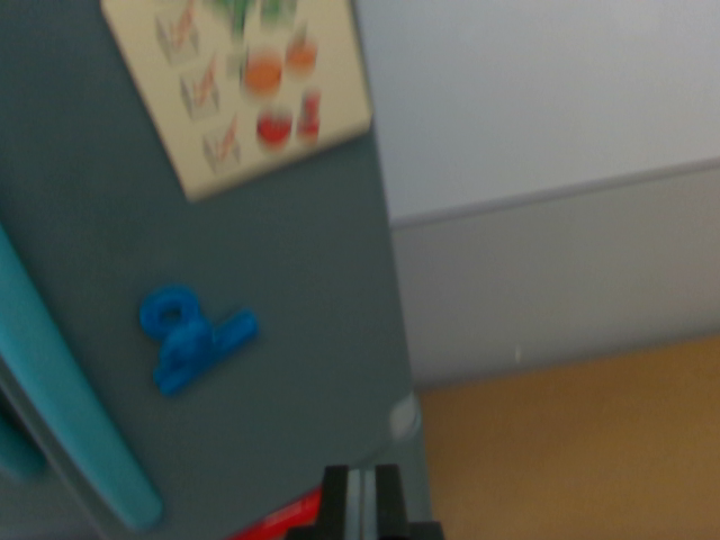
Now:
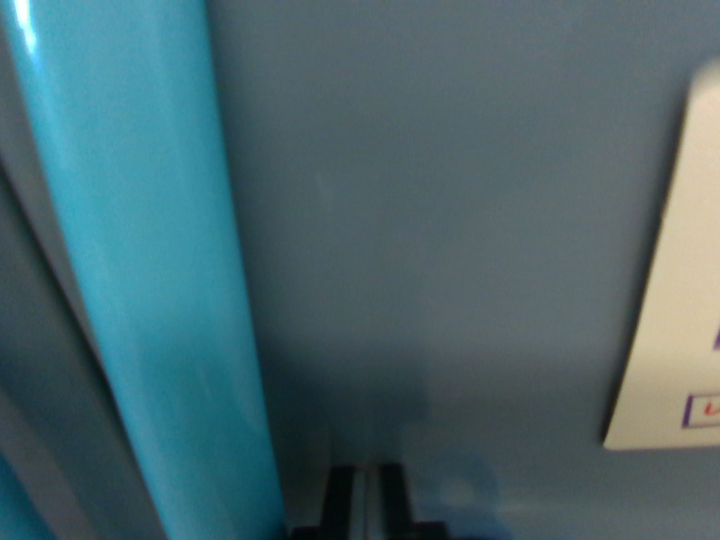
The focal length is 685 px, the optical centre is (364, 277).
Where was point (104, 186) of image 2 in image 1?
out of view
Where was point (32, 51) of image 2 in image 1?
out of view
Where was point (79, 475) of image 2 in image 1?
out of view
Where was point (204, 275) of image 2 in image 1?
out of view
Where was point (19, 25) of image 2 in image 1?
out of view
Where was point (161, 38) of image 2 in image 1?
out of view
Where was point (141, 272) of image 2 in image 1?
out of view
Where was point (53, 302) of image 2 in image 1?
out of view
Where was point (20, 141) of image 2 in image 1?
out of view
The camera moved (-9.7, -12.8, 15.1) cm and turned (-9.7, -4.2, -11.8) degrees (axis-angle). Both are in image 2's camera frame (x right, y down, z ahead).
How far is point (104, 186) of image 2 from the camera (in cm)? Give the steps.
Match in image 1: out of view, so can't triangulate
Depth ≈ 10.6 cm
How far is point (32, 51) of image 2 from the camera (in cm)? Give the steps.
Match in image 1: out of view, so can't triangulate
Depth ≈ 9.8 cm
